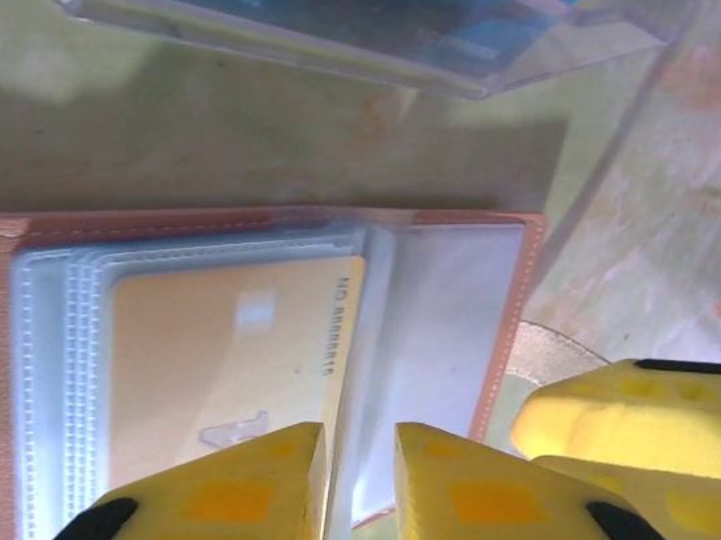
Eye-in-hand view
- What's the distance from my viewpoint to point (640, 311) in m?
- 0.300 metres or so.
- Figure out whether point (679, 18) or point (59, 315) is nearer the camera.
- Point (59, 315) is closer to the camera.
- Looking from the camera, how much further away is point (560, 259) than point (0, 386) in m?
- About 0.128 metres.
